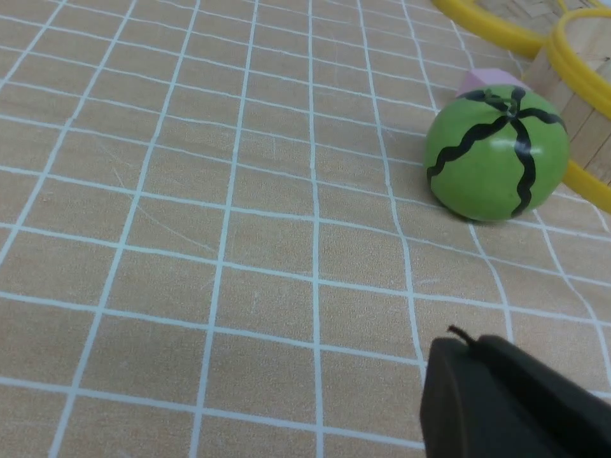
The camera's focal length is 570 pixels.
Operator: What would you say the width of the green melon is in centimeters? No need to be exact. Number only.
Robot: 7
